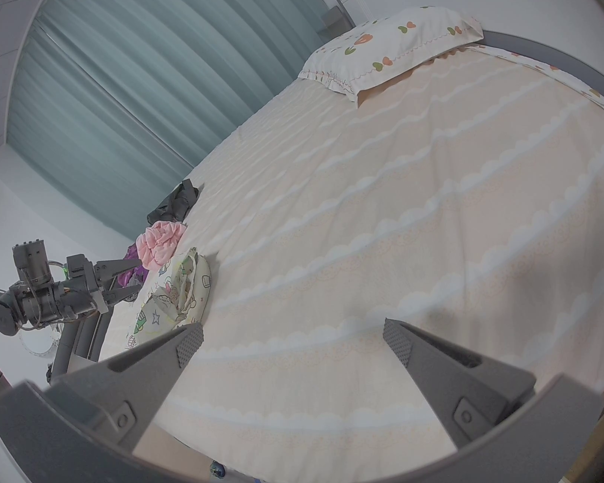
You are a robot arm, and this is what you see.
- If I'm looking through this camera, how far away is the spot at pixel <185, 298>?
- 292 mm
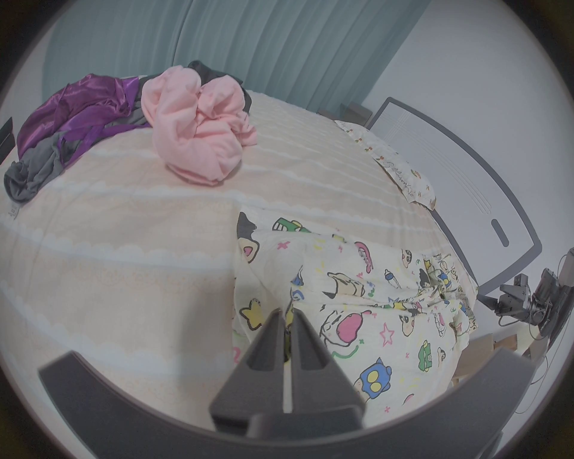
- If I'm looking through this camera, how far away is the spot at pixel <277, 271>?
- 109 mm
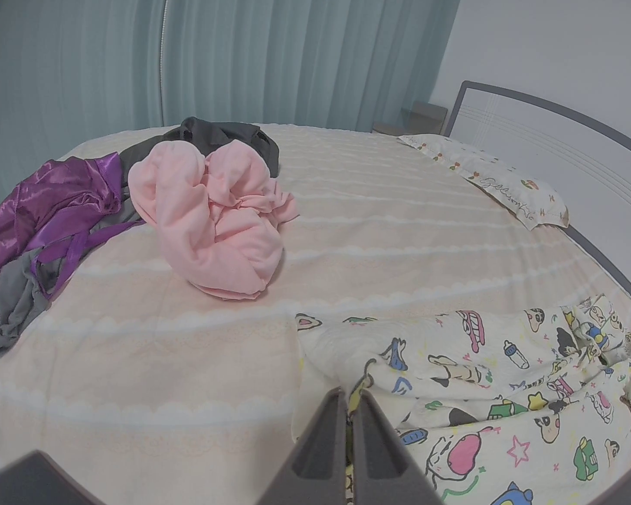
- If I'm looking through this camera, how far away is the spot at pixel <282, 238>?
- 275 mm
